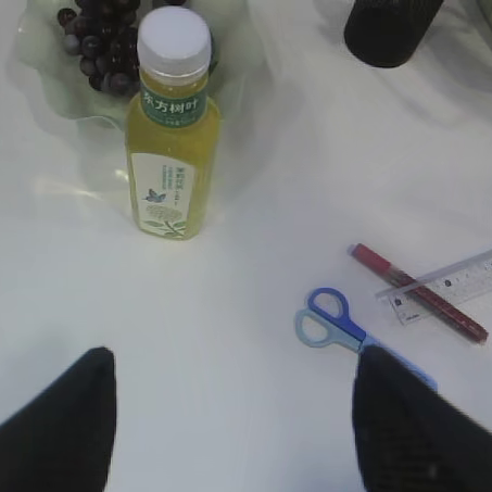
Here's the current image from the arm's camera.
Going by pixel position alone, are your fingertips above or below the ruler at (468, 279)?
below
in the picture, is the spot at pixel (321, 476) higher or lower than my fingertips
lower
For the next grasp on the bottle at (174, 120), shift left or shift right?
left
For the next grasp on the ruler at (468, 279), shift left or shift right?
right
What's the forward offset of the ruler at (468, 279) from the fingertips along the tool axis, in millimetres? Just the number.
330
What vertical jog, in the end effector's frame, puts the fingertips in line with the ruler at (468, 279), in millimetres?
down: 128
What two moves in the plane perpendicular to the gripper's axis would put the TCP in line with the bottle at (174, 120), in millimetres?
left: 36 / up: 25
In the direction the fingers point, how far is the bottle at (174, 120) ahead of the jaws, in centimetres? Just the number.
23.1
